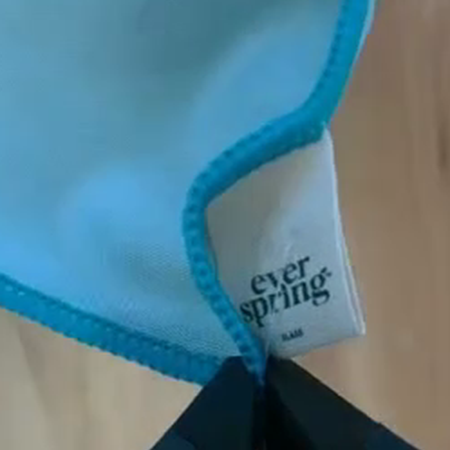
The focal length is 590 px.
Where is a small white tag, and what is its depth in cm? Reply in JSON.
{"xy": [275, 217], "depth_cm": 11.2}
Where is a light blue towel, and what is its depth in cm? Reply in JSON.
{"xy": [2, 103], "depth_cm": 13.9}
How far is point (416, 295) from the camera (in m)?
0.165
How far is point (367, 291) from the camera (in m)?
0.163
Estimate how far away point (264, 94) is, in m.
0.140
